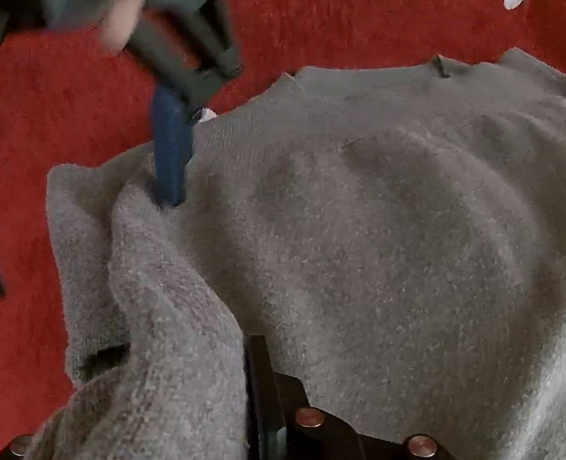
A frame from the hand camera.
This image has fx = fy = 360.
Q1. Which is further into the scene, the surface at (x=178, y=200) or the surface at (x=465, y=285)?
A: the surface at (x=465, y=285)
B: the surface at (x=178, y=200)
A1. B: the surface at (x=178, y=200)

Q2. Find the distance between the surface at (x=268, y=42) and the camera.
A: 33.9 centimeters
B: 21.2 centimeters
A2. B: 21.2 centimeters

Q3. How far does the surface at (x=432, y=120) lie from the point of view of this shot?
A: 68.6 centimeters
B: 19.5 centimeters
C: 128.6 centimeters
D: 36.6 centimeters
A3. B: 19.5 centimeters

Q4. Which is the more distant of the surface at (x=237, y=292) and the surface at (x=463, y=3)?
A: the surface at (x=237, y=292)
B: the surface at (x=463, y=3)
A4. B: the surface at (x=463, y=3)

